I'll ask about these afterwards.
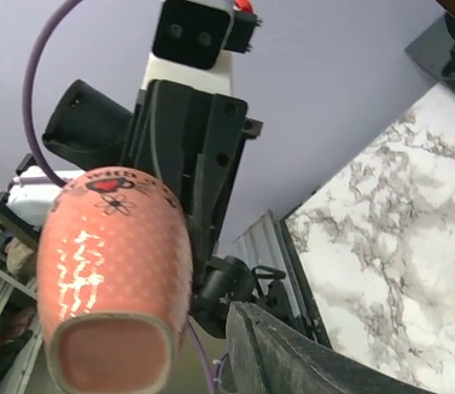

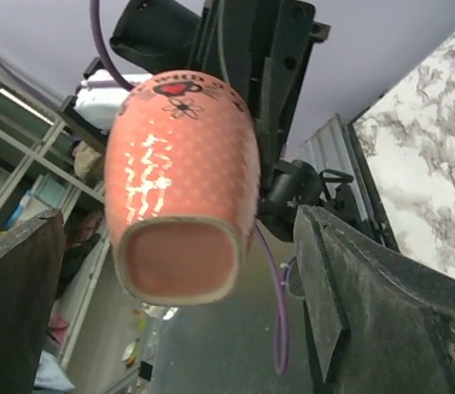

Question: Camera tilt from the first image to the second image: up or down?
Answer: Down.

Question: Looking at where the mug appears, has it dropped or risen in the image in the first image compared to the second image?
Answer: Dropped.

